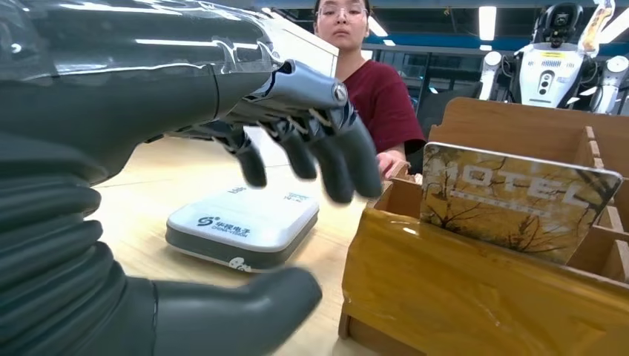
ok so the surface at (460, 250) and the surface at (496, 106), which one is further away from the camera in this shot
That's the surface at (496, 106).
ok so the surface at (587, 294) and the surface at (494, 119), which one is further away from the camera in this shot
That's the surface at (494, 119).
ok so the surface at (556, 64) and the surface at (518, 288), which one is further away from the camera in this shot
That's the surface at (556, 64).
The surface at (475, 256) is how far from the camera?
The depth is 0.121m.
